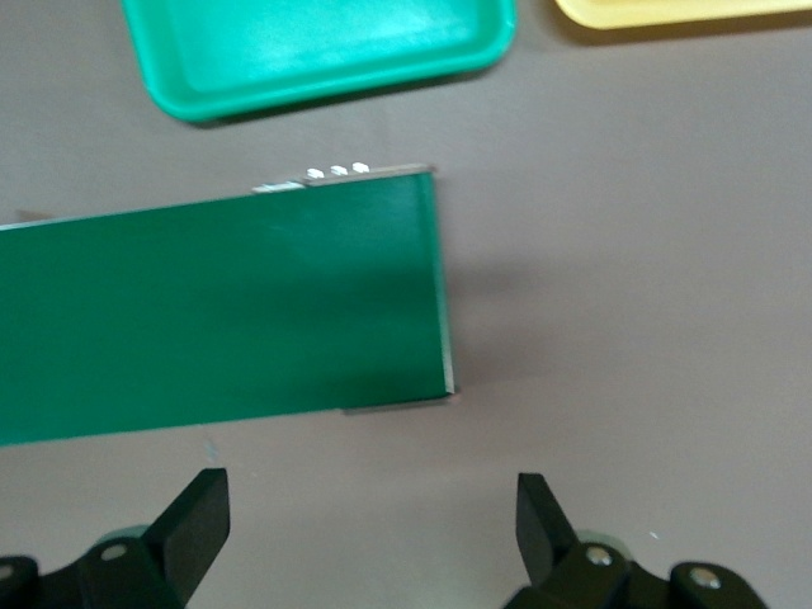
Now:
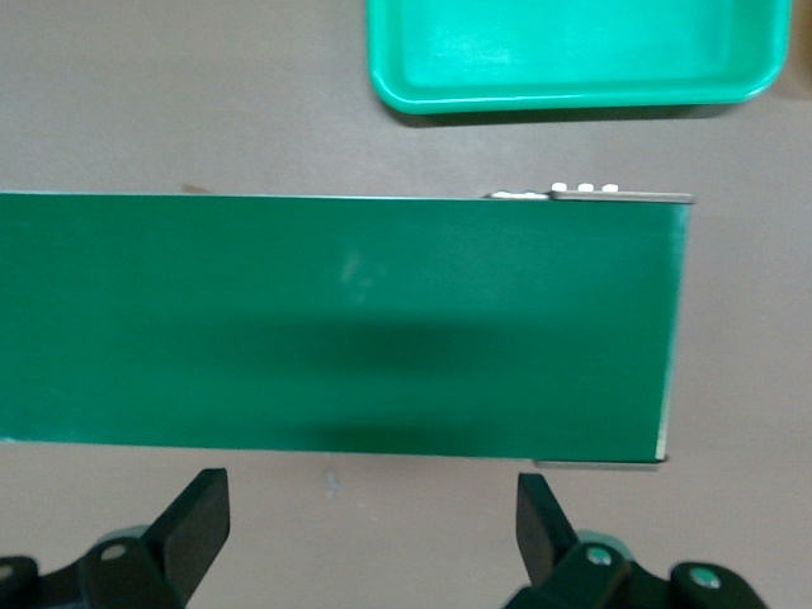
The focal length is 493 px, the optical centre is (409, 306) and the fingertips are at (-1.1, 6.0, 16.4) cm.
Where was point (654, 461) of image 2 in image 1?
[445, 396]
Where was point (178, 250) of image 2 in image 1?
out of view
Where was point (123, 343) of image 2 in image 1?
out of view
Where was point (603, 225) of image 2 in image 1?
[356, 202]
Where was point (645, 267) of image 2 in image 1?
[401, 232]
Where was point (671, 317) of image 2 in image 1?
[434, 271]
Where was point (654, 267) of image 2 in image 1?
[408, 231]
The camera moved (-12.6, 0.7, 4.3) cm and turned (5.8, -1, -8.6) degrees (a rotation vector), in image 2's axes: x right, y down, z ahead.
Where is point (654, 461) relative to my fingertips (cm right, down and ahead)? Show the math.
In image 1: (445, 396)
Lens distortion: small
With the camera's turn undone = (445, 396) rotated by (-5.8, 1, 8.6) degrees = (437, 454)
Disparity in x = 437 - 654 = -217 px
Pixels from centre = 437 - 409 = 28 px
Depth = (focal length · move right - pixels from centre · move ahead) / disparity = (493 · (-12.6) - 28 · 4.3) / (-217) = (-6211.8 - 120.4) / (-217) = -6332.2 / (-217) = 29.2 cm
Right of the camera ≈ 14.7 cm
Down from the camera ≈ 9.3 cm
From the fingertips = (right, down, depth) - fingertips = (14.7, 9.3, 29.2) - (-1.1, 6.0, 16.4) = (15.8, 3.3, 12.8) cm
Between the fingers? no
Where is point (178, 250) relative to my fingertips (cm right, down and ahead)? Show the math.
In image 1: out of view, so can't triangulate
Depth by eye ≈ 27.6 cm
Right of the camera = (x - centre x) · depth / focal length = (178 - 409) · 27.6 / 493 = -12.9 cm
Down from the camera = (y - centre y) · depth / focal length = (250 - 306) · 27.6 / 493 = -3.1 cm
From the fingertips = (right, down, depth) - fingertips = (-12.9, -3.1, 27.6) - (-1.1, 6.0, 16.4) = (-11.8, -9.1, 11.2) cm
Between the fingers? no
